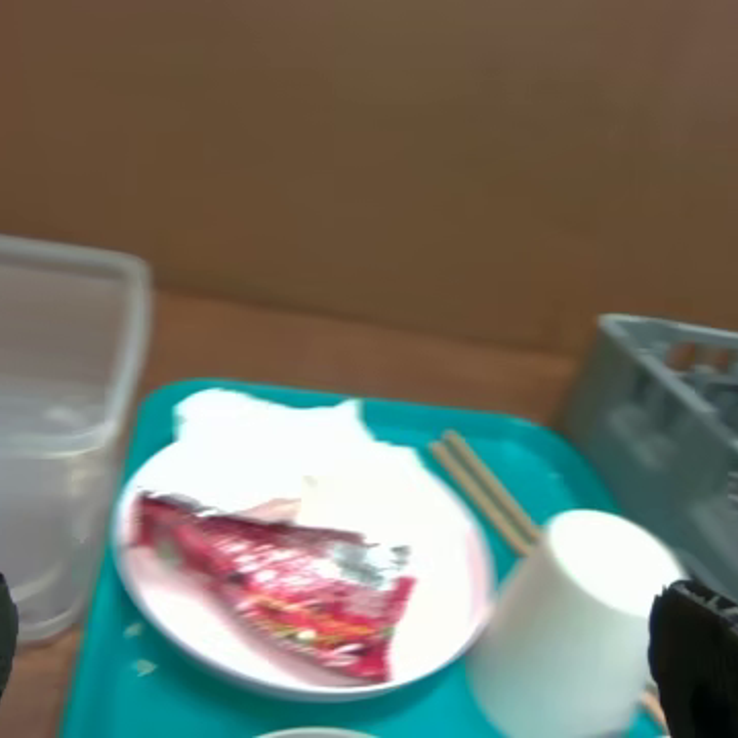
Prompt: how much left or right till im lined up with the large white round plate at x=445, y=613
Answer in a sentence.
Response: With respect to the gripper tips, the lateral displacement of the large white round plate is 0.053 metres to the right.

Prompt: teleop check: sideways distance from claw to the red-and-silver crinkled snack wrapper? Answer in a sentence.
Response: The TCP must translate sideways to align with the red-and-silver crinkled snack wrapper, by 0.010 metres to the left.

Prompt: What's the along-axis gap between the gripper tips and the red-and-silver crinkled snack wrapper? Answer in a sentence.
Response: The axial distance from the jaws to the red-and-silver crinkled snack wrapper is 0.150 metres.

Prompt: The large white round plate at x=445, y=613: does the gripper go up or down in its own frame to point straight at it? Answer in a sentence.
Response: In the end effector's frame, the vertical direction toward the large white round plate at x=445, y=613 is down.

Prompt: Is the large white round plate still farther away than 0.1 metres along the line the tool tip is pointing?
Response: Yes.

